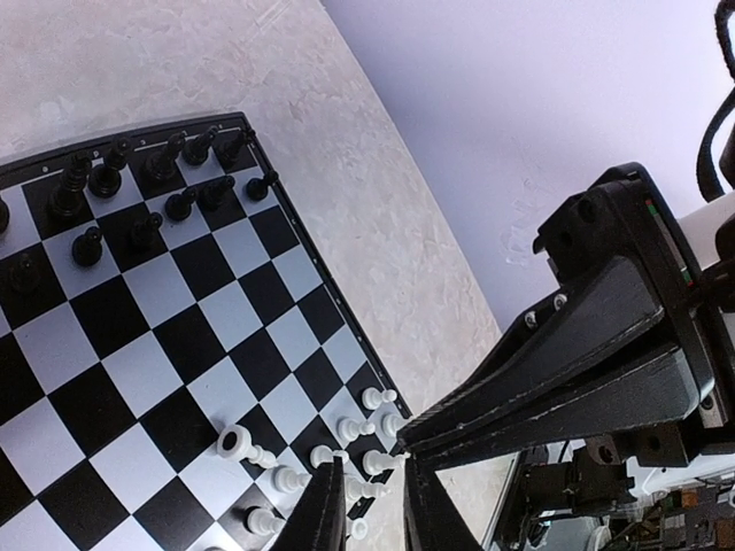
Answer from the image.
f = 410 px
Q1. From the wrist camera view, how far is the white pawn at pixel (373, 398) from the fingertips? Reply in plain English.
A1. The Euclidean distance from the gripper fingertips to the white pawn at pixel (373, 398) is 18.4 cm.

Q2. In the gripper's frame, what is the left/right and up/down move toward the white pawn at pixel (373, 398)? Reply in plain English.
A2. The sideways and vertical offset from the gripper's axis to the white pawn at pixel (373, 398) is 0.3 cm right and 11.0 cm down.

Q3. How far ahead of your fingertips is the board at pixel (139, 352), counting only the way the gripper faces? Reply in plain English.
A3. Moving straight along its axis, the tool tip reaches the level of the board at pixel (139, 352) after 7.6 cm.

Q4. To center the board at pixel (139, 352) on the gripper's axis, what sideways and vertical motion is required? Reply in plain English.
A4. In the end effector's frame, pointing the fingers straight at the board at pixel (139, 352) calls for a shift of 11.0 cm left and 2.1 cm down.

